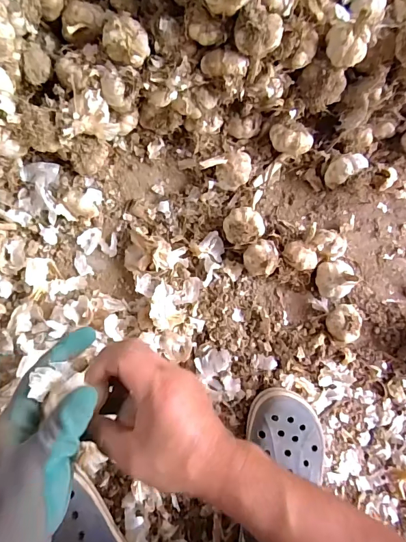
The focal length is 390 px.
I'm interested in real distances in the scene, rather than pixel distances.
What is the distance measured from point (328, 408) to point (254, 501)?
0.332 m

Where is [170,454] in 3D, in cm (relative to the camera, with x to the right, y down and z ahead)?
(-2.4, 13.3, 27.9)

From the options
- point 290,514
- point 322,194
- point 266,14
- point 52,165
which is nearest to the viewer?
point 290,514

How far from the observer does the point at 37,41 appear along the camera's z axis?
502 millimetres

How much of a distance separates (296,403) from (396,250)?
11.73 inches

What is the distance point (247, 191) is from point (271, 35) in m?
0.207

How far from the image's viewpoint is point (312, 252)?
548mm

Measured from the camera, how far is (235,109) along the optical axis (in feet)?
1.844

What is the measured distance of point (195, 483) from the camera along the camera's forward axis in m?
0.279

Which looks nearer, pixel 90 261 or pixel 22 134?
pixel 22 134

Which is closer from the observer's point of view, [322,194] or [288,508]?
[288,508]

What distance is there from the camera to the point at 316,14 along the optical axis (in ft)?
1.620

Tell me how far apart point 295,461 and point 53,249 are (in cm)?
44.5

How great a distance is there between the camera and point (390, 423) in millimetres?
580

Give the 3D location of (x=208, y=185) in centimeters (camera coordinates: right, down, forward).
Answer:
(0.8, -12.7, 57.2)

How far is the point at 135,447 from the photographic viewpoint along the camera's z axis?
0.279 meters

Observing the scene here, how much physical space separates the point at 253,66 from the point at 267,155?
135mm

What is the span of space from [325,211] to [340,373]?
0.250 metres

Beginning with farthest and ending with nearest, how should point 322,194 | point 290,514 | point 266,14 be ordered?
point 322,194, point 266,14, point 290,514

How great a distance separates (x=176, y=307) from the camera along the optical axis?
561mm

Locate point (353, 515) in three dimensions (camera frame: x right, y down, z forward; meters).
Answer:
(0.114, 0.184, 0.291)

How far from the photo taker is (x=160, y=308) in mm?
527
